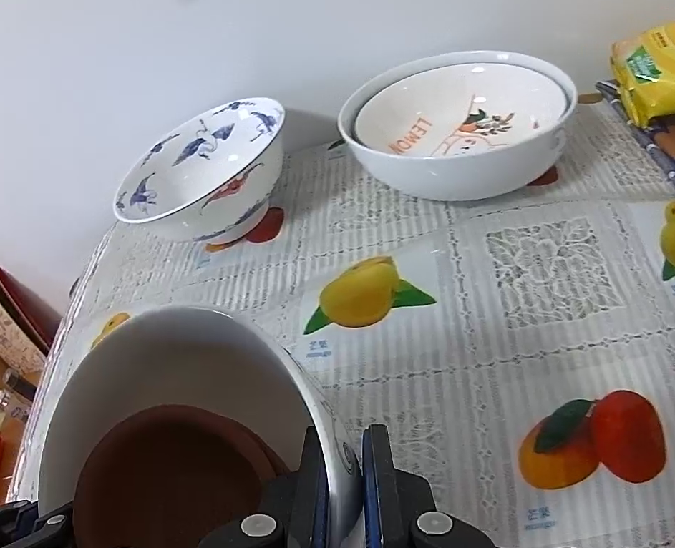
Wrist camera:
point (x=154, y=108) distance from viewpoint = 449 millimeters
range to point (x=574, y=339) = 231 millimeters
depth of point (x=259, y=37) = 399 millimeters
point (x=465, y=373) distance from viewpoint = 242 millimeters
